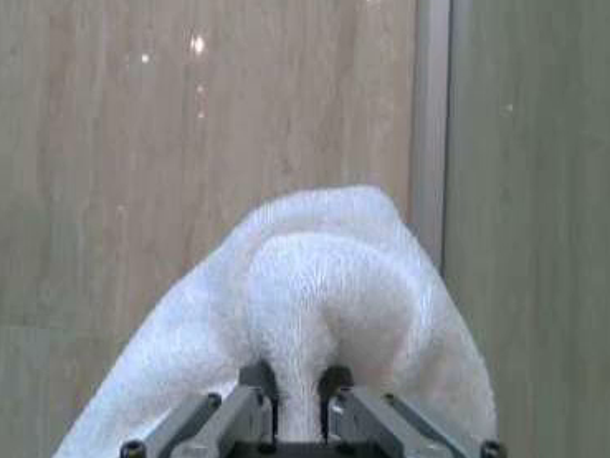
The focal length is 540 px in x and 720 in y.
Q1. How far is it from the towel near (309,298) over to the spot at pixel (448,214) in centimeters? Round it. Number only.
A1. 43

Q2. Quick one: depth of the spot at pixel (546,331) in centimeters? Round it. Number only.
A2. 41

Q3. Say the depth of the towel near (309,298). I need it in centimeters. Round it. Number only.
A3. 20

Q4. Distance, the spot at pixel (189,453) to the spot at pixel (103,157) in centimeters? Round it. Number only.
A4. 51

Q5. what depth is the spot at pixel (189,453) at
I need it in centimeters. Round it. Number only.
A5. 13

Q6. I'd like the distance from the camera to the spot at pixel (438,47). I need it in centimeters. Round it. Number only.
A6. 61

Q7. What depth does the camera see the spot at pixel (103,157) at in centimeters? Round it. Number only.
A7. 59

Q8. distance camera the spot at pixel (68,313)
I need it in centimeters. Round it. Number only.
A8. 57

